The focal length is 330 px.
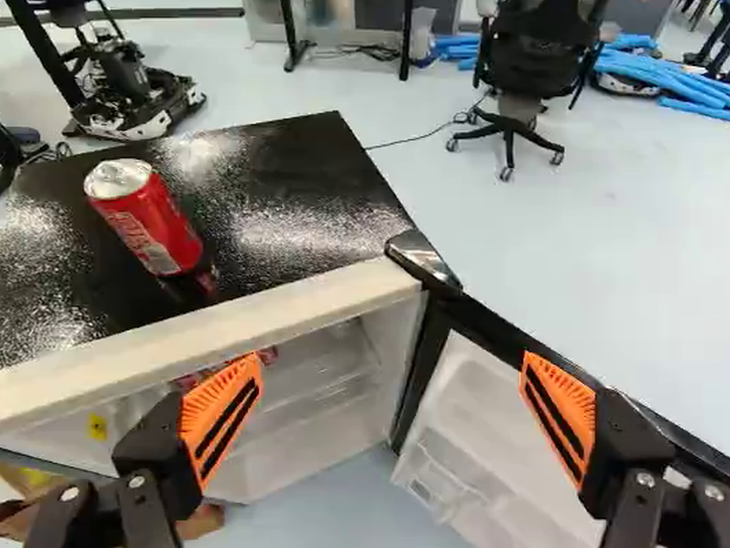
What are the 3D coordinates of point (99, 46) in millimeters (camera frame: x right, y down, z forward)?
(-1366, -1177, 1813)

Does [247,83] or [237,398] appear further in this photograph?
[247,83]

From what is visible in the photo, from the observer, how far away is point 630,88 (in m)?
2.38

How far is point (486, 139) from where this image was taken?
2066mm

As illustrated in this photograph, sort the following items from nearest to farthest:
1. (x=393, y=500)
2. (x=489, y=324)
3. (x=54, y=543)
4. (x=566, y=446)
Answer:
1. (x=54, y=543)
2. (x=566, y=446)
3. (x=489, y=324)
4. (x=393, y=500)

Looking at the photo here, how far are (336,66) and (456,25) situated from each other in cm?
104.2

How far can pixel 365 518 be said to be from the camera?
2.821 feet

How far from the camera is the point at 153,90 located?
6.878 feet

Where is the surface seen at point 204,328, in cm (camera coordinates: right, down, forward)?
(-14.9, 5.2, 31.8)

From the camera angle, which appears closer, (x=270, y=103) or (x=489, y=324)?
(x=489, y=324)

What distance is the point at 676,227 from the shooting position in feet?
5.16

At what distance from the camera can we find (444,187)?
5.810 ft

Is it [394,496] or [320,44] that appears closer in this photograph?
[394,496]

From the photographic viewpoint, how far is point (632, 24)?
261.6 centimetres

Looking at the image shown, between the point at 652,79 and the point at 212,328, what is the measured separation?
3.38 m

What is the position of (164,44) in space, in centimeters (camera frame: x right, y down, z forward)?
(-166.5, -191.3, 292.7)

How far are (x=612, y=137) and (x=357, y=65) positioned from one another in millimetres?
1951

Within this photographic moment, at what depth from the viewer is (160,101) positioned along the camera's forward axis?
6.614 feet

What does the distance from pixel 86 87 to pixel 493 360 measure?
2990 millimetres

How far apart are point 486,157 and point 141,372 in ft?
6.70

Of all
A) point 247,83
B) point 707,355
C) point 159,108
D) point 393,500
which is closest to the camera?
point 393,500

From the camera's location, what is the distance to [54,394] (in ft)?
0.92

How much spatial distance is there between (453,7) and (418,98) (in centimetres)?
93.2
